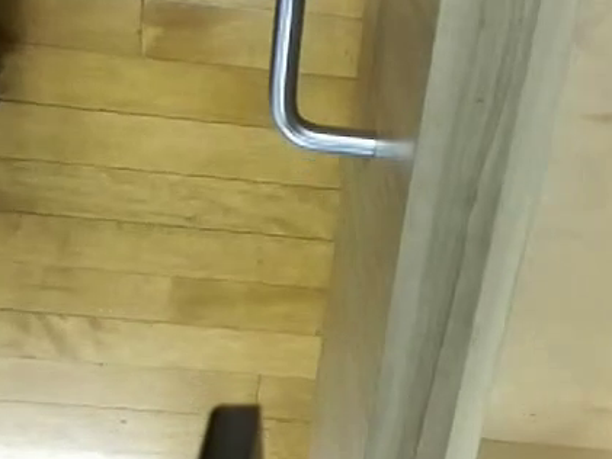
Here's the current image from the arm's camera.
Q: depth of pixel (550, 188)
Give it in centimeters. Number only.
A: 34.6
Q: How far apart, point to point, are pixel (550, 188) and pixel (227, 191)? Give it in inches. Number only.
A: 32.6
